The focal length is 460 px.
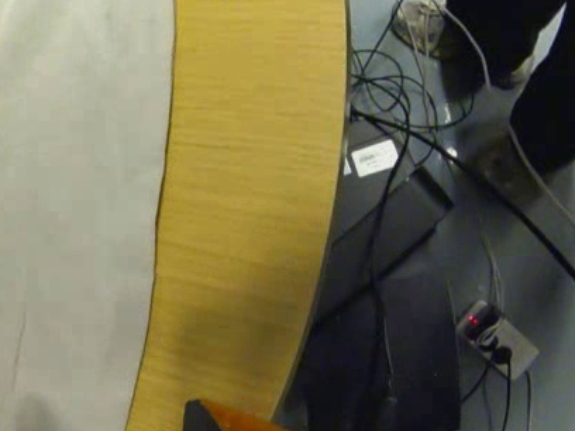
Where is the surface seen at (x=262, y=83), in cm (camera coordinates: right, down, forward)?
(-0.7, -5.7, 16.9)

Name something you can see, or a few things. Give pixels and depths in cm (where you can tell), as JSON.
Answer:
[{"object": "black box", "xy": [409, 255]}, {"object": "wooden table", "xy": [250, 158], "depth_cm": 16.7}]

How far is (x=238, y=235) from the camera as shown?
6.45 inches

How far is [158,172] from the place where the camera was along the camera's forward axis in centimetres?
17.4

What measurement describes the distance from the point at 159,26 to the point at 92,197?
0.095m

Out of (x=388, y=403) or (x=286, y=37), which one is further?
(x=388, y=403)

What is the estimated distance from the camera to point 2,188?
18.9 cm

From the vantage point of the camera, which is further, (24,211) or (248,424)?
(24,211)

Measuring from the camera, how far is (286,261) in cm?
15.9

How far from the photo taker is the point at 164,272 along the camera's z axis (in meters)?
0.168

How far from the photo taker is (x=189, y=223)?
169 mm

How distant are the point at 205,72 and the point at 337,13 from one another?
63 millimetres

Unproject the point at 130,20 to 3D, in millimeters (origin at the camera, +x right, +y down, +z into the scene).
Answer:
(-66, -106, 186)

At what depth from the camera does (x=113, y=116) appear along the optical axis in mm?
182

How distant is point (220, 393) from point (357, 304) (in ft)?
1.354

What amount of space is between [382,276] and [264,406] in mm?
420

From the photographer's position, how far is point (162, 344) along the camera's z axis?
0.538 ft

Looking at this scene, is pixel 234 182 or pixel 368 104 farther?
pixel 368 104
